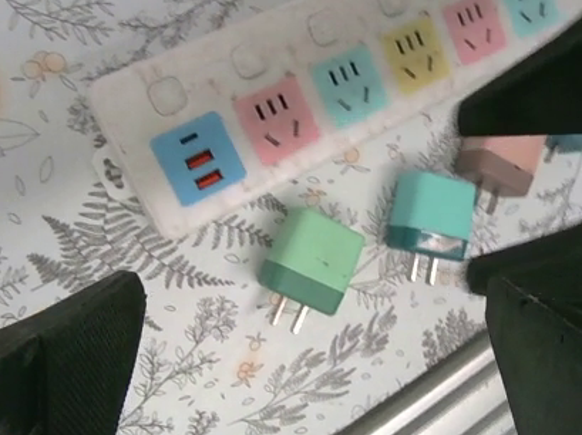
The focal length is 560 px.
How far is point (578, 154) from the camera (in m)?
0.374
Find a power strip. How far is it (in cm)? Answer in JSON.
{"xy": [285, 107], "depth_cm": 26.7}
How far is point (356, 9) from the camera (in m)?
0.278
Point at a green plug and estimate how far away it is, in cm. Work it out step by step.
Location: (310, 260)
Opposite edges: (269, 254), (343, 291)
Apparent size = √((343 - 269)² + (291 - 254)²) = 83 px
Real size ≈ 4.2 cm
Depth = focal length × real size / apparent size = 560 × 4.2 / 83 = 28.3 cm
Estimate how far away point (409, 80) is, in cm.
29.1
